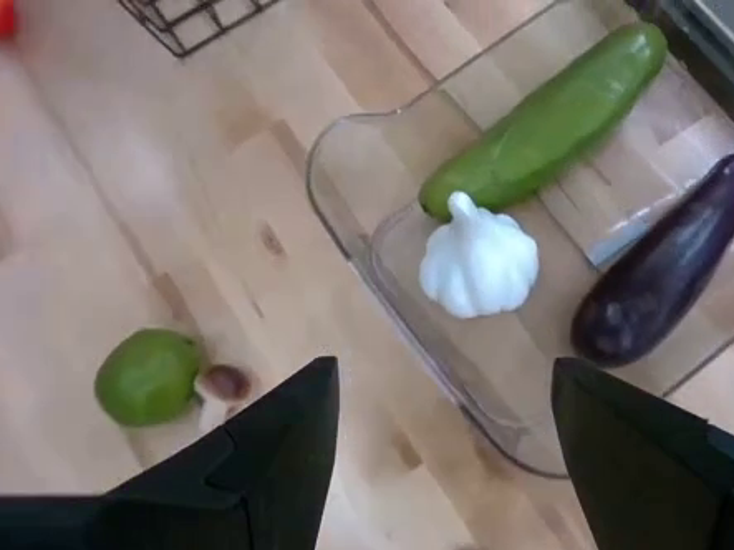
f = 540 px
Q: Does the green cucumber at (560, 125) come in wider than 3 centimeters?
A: Yep.
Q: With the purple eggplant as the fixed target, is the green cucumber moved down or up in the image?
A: down
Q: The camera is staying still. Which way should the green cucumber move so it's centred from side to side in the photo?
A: left
